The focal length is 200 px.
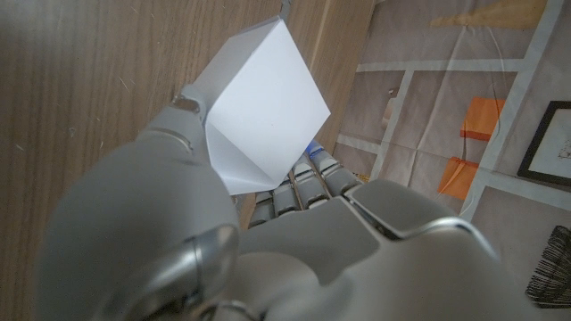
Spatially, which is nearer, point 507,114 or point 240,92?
point 240,92

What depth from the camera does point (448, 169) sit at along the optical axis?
345 mm

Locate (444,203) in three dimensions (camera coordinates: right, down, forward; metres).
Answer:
(0.283, 0.061, 0.346)

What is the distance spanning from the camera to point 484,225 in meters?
0.311

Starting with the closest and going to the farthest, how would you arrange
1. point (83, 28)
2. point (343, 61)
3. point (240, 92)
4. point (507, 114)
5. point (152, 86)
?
point (240, 92), point (83, 28), point (152, 86), point (507, 114), point (343, 61)

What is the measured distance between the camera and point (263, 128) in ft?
0.398

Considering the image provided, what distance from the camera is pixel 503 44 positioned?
30.8 centimetres

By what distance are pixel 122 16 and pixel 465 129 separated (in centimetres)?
48.9

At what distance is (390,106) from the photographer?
0.422 metres

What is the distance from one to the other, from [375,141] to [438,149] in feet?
0.370

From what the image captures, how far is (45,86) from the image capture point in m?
0.173

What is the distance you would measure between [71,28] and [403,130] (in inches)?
19.10

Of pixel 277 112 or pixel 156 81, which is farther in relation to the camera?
pixel 156 81

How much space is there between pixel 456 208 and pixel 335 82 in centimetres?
31.4

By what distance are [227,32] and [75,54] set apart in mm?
158

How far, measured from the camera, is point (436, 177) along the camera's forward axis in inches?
13.99

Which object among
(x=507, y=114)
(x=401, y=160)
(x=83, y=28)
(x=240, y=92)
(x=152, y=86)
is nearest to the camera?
(x=240, y=92)

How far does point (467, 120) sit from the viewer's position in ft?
1.093

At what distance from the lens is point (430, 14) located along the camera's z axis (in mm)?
381

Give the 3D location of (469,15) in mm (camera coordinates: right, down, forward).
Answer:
(320, -233, 339)

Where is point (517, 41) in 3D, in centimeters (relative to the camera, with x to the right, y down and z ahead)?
(35.2, -17.0, 29.9)

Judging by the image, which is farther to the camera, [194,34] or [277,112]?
[194,34]

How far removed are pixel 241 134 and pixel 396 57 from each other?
44.9cm
